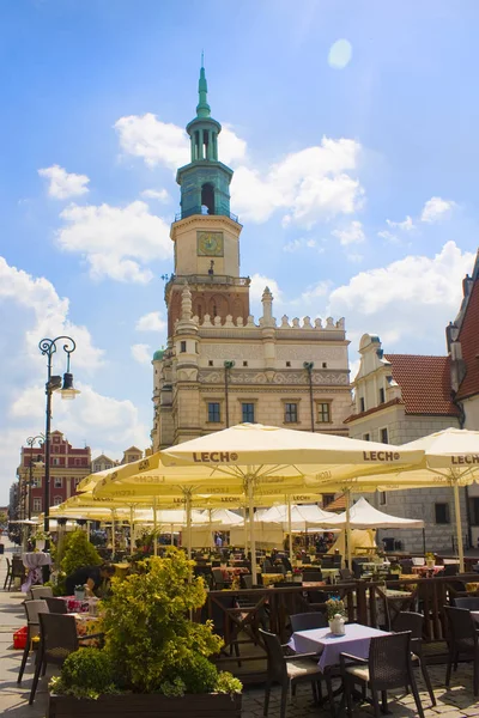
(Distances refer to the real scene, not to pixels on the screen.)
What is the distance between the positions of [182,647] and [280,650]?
4.88 feet

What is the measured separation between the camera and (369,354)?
37250 mm

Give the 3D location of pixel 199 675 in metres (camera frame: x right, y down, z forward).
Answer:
(-0.34, 2.67, 6.09)

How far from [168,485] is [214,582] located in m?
2.19

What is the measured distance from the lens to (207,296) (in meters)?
64.6

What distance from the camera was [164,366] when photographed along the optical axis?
6488cm

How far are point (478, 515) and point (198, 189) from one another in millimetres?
45737

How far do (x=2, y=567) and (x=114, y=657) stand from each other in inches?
1348

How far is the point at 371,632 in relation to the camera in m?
7.90

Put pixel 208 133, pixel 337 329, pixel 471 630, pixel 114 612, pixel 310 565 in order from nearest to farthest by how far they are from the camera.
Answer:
pixel 114 612
pixel 471 630
pixel 310 565
pixel 337 329
pixel 208 133

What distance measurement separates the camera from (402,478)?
1547cm

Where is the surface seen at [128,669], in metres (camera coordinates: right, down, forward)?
(-0.95, 2.66, 6.17)

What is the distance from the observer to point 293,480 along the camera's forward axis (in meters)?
13.7

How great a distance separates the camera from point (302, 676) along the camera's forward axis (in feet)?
23.7

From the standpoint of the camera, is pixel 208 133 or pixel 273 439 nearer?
pixel 273 439

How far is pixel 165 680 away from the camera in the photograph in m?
6.06

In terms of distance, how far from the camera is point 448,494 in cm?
3325

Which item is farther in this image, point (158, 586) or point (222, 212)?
point (222, 212)

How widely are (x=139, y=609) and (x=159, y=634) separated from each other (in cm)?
27

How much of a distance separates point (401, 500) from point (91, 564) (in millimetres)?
21979

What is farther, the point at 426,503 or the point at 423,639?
the point at 426,503

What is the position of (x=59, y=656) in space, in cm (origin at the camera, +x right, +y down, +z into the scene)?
(-212, 350, 848)

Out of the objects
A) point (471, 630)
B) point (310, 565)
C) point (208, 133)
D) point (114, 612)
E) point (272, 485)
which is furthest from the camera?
point (208, 133)
